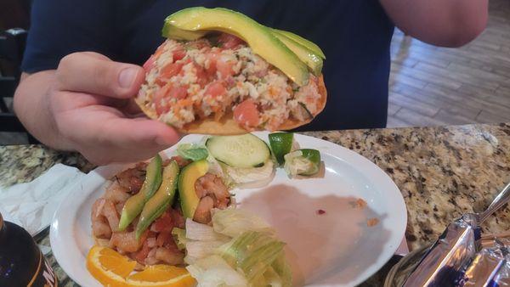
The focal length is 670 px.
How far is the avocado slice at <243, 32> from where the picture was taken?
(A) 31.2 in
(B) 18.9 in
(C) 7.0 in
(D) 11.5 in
B
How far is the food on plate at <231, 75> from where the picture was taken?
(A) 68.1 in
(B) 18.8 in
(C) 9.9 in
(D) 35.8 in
B
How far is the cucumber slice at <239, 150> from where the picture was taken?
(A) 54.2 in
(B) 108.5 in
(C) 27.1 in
C
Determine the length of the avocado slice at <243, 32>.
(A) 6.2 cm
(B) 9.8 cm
B
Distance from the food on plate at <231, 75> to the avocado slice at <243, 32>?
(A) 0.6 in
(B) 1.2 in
B
